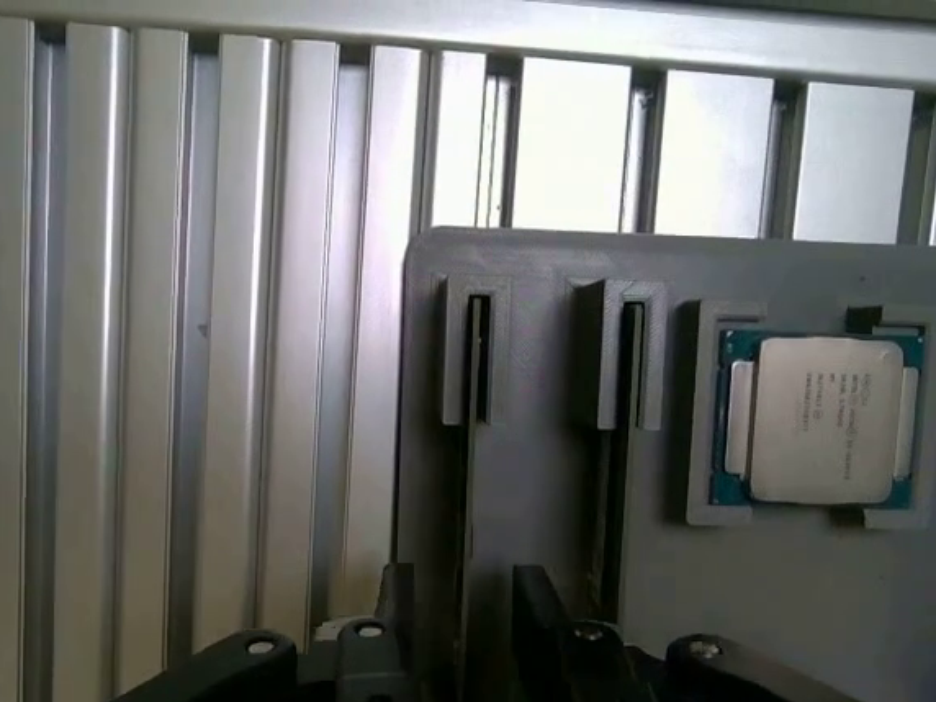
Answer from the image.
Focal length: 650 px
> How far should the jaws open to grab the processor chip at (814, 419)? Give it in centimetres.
3.8
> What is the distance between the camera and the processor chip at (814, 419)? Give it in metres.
0.160
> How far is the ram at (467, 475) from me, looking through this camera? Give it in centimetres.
16.4
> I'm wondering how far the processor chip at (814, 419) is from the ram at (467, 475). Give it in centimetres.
8.8
